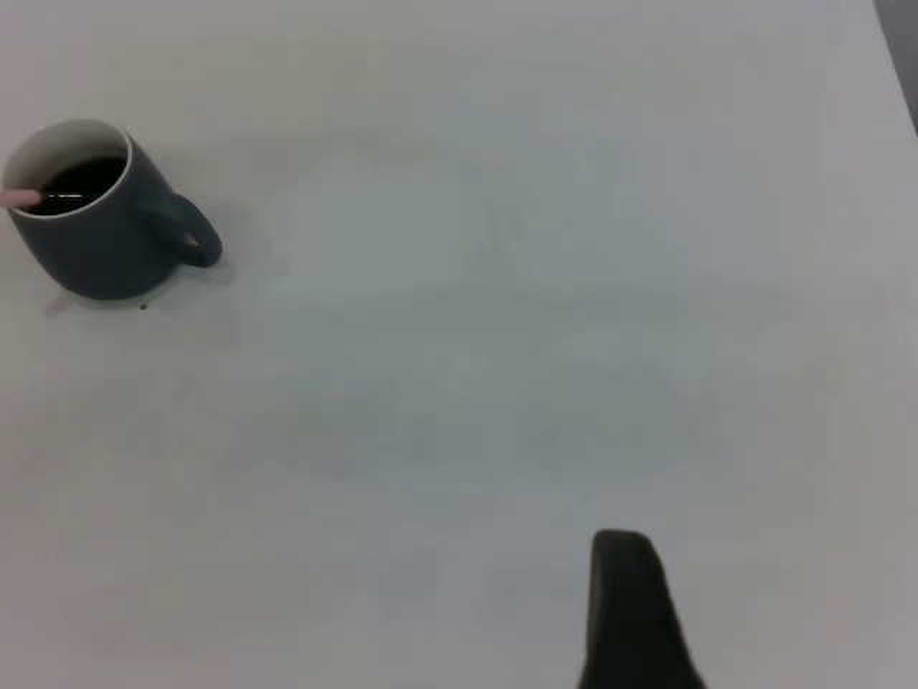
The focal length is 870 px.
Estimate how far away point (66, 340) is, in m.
0.548
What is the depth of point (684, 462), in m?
0.492
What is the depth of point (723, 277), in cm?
55.0
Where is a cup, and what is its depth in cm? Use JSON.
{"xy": [93, 237], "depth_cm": 50.1}
